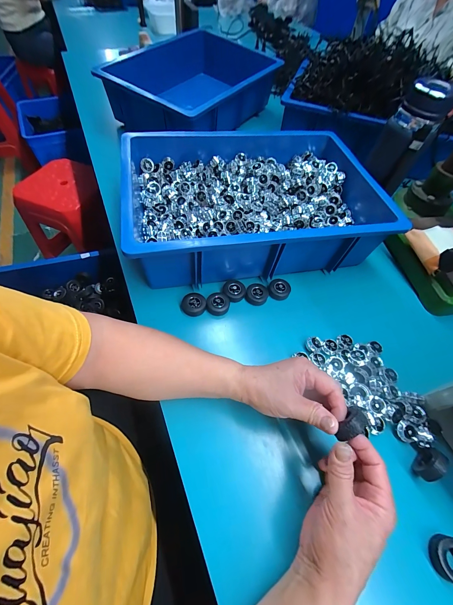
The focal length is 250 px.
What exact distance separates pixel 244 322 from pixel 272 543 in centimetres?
34.8

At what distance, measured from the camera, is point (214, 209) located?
484 millimetres

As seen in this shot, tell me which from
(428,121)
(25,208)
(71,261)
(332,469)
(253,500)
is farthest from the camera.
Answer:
(25,208)

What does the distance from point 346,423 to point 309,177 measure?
19.52 inches

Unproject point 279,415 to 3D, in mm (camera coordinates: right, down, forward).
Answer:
(57, 123, 275)

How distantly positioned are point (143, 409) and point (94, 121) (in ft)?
3.286

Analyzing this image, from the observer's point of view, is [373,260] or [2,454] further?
[373,260]

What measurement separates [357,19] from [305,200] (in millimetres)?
1086

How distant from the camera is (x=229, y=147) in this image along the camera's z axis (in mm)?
554

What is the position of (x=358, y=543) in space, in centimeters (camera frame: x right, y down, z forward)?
(10.9, 19.9, 20.7)

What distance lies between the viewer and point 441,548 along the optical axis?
0.889 ft

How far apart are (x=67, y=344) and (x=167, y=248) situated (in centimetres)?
15.9

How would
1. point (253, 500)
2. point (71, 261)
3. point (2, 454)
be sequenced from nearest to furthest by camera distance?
point (2, 454), point (253, 500), point (71, 261)

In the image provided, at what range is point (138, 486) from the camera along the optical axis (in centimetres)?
36.5

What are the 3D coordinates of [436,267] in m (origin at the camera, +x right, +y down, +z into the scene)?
(0.372, -0.062, 0.444)

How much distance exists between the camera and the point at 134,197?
1.588 feet

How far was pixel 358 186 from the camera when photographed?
21.11 inches

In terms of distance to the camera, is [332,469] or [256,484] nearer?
[332,469]

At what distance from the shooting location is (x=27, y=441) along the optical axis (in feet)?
0.597

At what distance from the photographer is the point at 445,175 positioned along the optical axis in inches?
20.86

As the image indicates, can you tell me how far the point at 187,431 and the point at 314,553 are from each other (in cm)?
16.7

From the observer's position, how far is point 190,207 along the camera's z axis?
486mm

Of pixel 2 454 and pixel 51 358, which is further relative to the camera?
pixel 51 358
